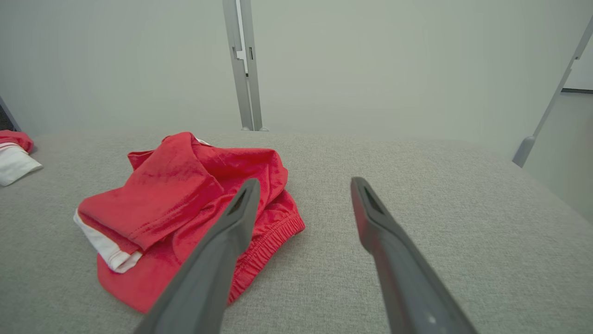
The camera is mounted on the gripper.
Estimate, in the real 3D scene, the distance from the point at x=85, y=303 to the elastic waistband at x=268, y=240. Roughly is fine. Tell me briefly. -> Roughly 165mm in a straight line.
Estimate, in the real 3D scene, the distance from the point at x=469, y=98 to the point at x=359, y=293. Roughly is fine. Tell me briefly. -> Roughly 790mm in a straight line.
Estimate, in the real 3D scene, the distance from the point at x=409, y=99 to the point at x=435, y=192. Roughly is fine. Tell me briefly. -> Roughly 538mm in a straight line.
